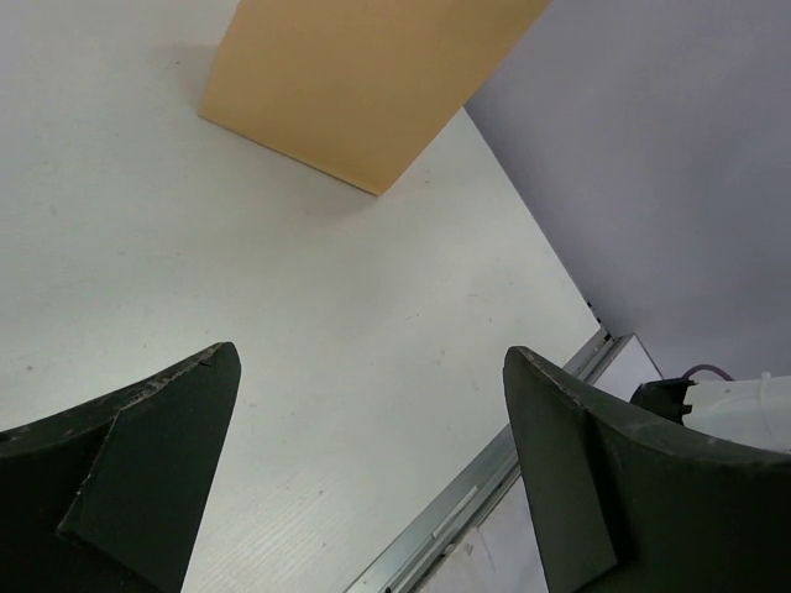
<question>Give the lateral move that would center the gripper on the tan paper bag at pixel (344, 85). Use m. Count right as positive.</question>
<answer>-0.033</answer>
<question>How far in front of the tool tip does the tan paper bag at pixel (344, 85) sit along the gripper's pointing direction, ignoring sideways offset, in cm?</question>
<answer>32.7</answer>
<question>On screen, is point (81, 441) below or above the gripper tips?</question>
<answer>below</answer>
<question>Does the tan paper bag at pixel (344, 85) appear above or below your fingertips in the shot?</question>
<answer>above</answer>
